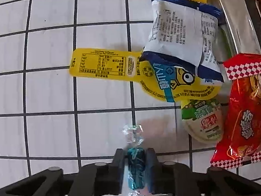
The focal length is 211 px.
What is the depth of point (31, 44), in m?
0.169
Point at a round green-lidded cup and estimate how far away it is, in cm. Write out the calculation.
Position in the image: (203, 121)
Opposite edges: (201, 100), (203, 142)
Size in the image = √((203 − 201)² + (142 − 100)²) = 42 px
True size ≈ 3.4 cm
Distance = focal length × true size ÷ size in the image = 211 × 3.4 ÷ 42 = 17.1 cm
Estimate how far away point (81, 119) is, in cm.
16.9
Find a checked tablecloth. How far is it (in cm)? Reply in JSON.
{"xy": [24, 56], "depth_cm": 16.8}
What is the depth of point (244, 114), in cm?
13.8
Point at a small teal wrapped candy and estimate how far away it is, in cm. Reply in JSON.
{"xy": [136, 165], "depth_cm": 14.2}
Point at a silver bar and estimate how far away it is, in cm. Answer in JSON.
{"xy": [240, 17], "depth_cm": 16.3}
